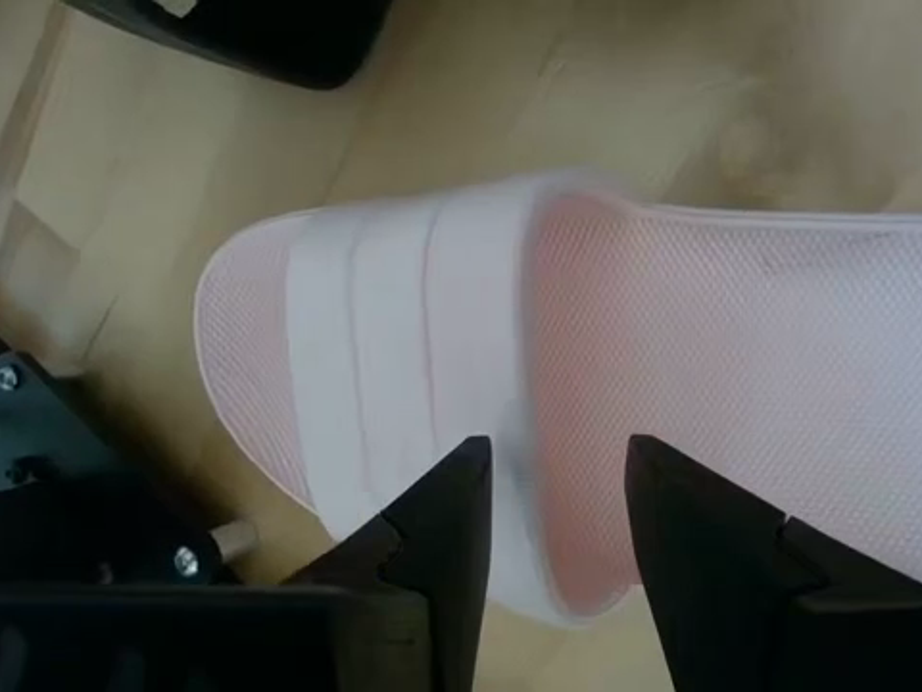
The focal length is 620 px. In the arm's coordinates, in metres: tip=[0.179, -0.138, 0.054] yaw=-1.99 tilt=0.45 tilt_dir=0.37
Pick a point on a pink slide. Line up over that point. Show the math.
Pink slide: pixel (673, 366)
Going straight down, the gripper lands at: (582, 430)
Gap right in the image: about 0.020 m
Gap up in the image: about 0.014 m
Image right, in the arm's axes = (cos(yaw), sin(yaw)) = (cos(-1.99), sin(-1.99)) = (-0.407, -0.913)
Image up, in the arm's axes = (-sin(yaw), cos(yaw)) = (0.913, -0.407)
Move = gap right * image right + gap up * image up = 0.020 * (-0.407, -0.913) + 0.014 * (0.913, -0.407) = (0.005, -0.024) m
Goal = tip + move = (0.179, -0.138) + (0.005, -0.024) = (0.184, -0.162) m
Distance to move = sqrt(0.005^2 + (-0.024)^2) = 0.025 m
Lined up before moving (within 0.02 m)? 0.025 >= 0.02, so no
